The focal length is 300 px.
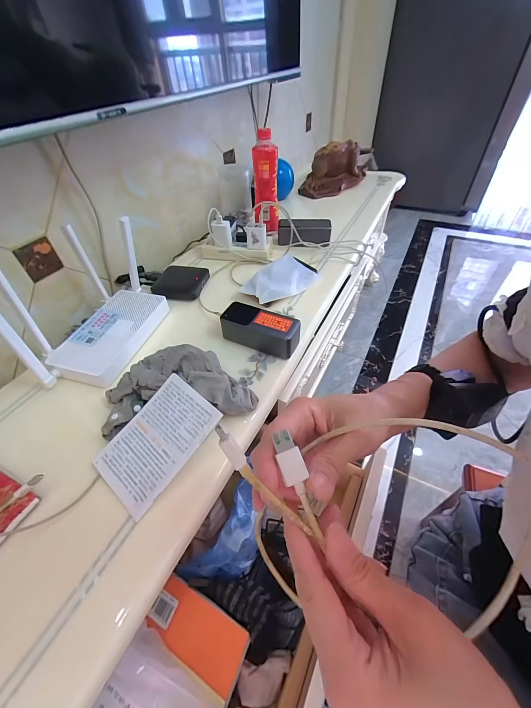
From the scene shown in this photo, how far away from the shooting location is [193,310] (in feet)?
1.945

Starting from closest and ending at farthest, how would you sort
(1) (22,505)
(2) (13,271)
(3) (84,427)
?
1. (1) (22,505)
2. (3) (84,427)
3. (2) (13,271)

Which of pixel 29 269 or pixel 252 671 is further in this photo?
pixel 29 269

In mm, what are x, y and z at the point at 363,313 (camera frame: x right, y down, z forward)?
(450, -185, 1356)

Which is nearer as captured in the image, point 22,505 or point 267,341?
point 22,505

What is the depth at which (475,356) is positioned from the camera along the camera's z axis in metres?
0.314

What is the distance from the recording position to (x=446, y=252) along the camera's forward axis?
177.7 cm

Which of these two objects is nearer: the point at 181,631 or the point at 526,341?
the point at 526,341

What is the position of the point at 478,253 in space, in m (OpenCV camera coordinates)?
(1.278, -0.599, 1.775)

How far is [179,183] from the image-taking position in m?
0.754

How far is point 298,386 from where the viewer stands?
0.537 m

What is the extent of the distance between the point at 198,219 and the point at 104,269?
0.340 meters

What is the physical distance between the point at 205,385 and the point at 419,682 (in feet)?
1.080

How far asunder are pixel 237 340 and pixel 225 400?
5.77 inches

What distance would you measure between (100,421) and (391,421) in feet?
1.344

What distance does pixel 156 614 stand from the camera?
35.9 cm

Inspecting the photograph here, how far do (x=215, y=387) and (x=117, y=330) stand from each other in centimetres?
23.5

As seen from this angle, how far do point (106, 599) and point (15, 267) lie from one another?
0.505m

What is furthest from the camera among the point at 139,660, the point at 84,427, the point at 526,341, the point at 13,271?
the point at 13,271

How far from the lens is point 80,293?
604 millimetres

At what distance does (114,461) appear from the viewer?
1.225 ft

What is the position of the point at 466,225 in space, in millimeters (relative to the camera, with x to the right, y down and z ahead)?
(1393, -892, 2057)

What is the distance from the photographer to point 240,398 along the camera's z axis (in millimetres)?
418
